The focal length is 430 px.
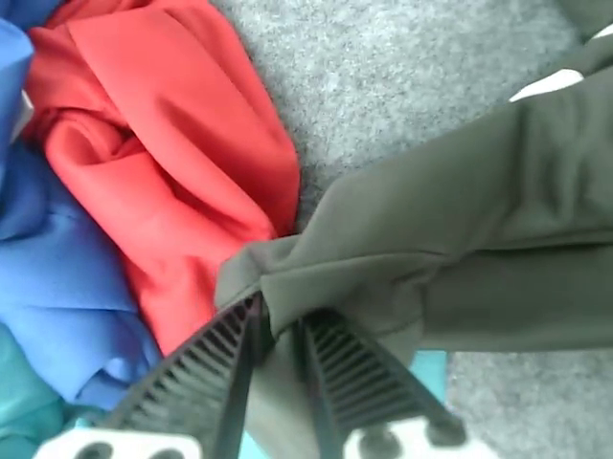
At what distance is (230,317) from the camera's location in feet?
0.355

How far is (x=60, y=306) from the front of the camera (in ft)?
0.396

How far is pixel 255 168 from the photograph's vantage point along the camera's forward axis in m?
0.146

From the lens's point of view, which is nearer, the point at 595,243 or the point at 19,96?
the point at 19,96

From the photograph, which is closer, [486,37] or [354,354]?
[354,354]

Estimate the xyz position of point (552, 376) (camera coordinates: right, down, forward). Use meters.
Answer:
(0.092, 0.054, 0.162)

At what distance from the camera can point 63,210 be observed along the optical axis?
0.121 m

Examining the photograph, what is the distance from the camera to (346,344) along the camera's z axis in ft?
0.327

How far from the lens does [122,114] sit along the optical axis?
123mm

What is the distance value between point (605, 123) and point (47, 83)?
0.553 ft

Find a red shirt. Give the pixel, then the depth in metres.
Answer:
(171, 162), 0.123 metres

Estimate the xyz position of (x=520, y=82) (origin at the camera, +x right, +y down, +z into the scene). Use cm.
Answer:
(7.9, -5.5, 16.0)

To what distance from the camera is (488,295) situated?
0.144 metres

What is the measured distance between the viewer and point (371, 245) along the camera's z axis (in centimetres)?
12.5

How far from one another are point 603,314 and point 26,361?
0.214m

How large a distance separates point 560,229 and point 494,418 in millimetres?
77

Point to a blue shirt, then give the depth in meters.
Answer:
(58, 287), 0.119 meters

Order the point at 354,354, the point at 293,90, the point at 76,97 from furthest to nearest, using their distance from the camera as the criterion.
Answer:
the point at 293,90
the point at 76,97
the point at 354,354
